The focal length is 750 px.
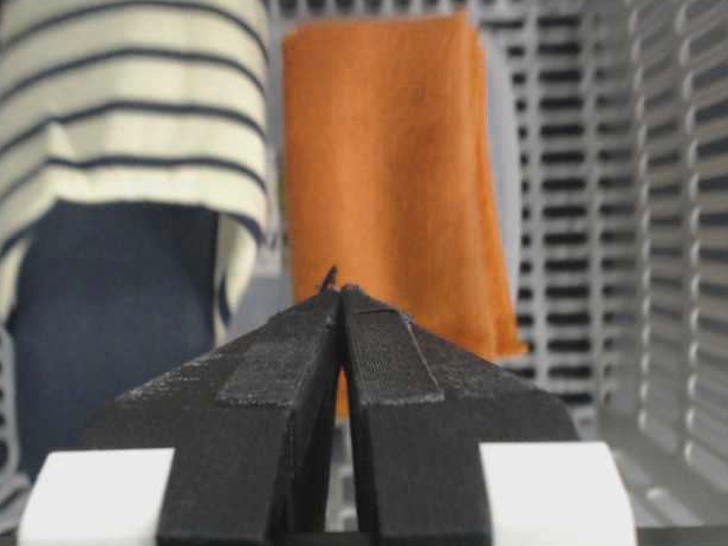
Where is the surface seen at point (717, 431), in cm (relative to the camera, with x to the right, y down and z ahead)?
(13.4, 6.0, 28.5)

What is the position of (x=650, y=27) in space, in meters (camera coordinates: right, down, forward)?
(0.116, -0.099, 0.303)

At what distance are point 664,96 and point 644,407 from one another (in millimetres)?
133

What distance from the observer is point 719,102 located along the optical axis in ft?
0.90

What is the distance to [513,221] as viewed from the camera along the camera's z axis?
0.982ft

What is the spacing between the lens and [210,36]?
252mm

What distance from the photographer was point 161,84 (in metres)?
0.24

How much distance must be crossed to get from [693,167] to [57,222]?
0.23 m

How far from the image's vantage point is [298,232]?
28.1 centimetres

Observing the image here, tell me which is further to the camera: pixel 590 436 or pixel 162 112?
pixel 590 436

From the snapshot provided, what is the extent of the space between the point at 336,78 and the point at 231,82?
1.53 inches

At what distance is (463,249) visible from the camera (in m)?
0.27

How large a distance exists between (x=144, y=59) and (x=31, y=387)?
11.7 centimetres

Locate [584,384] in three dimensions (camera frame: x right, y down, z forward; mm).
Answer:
(103, 52, 353)

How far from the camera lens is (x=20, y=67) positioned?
0.808 feet

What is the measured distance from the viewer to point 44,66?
0.24 meters

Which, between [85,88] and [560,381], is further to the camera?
[560,381]

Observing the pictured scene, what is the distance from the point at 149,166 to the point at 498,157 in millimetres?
131

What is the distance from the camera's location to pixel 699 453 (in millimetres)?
294

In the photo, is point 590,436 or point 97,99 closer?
point 97,99

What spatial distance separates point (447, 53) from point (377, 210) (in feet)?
0.20
